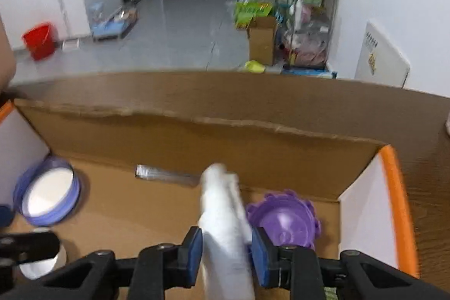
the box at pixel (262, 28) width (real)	0.17 metres
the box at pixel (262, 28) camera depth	1.74 metres
